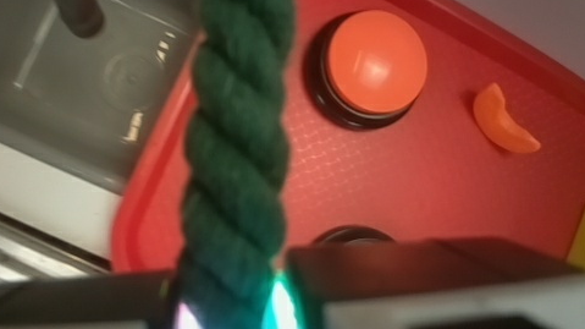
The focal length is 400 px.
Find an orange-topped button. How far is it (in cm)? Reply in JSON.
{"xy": [375, 55], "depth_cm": 25.1}
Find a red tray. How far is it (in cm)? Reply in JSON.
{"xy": [424, 176], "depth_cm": 29.2}
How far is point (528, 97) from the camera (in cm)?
30.3
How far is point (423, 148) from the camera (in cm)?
29.2
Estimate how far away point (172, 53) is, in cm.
29.6
